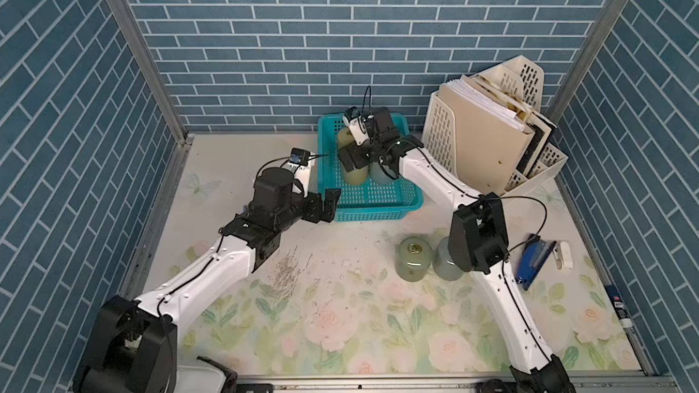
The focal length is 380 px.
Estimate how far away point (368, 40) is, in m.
1.024
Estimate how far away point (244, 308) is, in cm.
88.2
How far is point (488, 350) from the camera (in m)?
0.826
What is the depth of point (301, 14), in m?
0.967
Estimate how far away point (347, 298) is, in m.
0.896
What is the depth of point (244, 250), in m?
0.579
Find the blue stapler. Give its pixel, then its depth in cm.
(537, 250), 95.4 cm
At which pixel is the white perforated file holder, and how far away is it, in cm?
(523, 76), 108.2 cm
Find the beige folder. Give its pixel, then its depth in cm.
(490, 148), 84.0 cm
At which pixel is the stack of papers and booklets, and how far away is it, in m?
(488, 98), 0.886 m
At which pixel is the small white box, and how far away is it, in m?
(565, 259), 0.935 m
